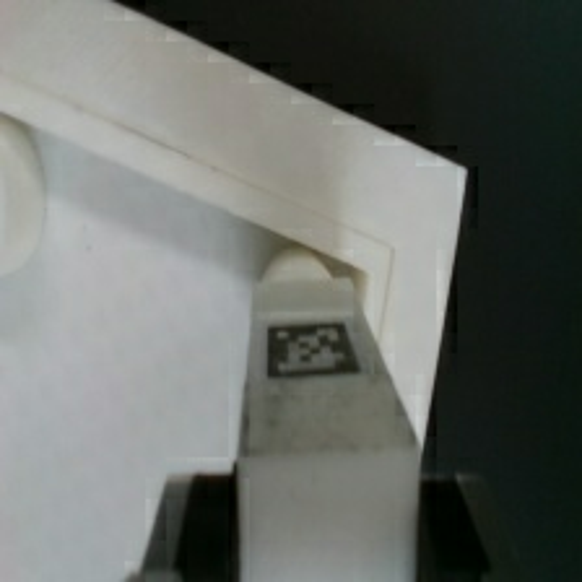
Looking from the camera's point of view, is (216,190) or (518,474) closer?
(216,190)

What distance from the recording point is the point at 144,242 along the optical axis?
157 mm

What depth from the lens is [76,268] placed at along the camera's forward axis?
15.6cm

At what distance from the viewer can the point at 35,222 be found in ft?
0.484

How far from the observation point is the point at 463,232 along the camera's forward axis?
0.166 meters

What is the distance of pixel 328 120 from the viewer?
13.2 centimetres

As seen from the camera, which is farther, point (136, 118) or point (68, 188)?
point (68, 188)

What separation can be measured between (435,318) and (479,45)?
6.7 cm

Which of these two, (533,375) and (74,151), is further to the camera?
(533,375)

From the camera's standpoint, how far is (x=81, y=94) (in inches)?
5.01

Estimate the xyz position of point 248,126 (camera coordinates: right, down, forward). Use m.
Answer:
(-0.015, -0.029, 0.131)

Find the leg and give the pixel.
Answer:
(323, 391)

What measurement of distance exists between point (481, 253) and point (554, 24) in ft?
0.186

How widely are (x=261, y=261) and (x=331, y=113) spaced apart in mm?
46

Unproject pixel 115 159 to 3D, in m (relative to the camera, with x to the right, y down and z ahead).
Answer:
(-0.057, -0.023, 0.130)

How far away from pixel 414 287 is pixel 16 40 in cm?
13.3

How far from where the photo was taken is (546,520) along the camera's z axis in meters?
0.179

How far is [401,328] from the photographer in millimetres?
139
